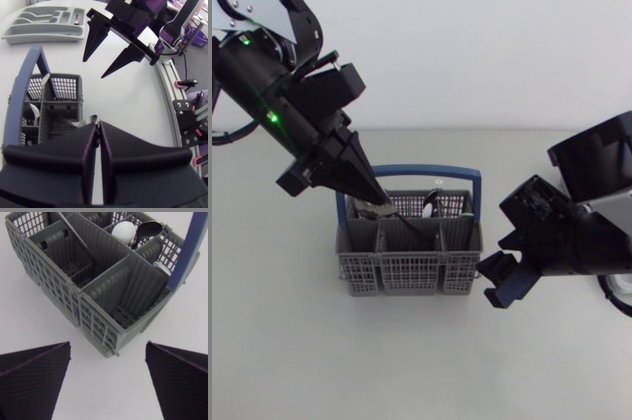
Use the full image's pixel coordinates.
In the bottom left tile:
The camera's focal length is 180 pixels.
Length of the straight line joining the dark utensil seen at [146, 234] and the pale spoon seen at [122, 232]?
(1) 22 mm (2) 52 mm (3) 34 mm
(2)
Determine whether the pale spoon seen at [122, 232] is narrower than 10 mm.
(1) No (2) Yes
(1)
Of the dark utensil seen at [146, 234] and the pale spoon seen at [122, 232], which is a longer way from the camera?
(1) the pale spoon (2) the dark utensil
(2)
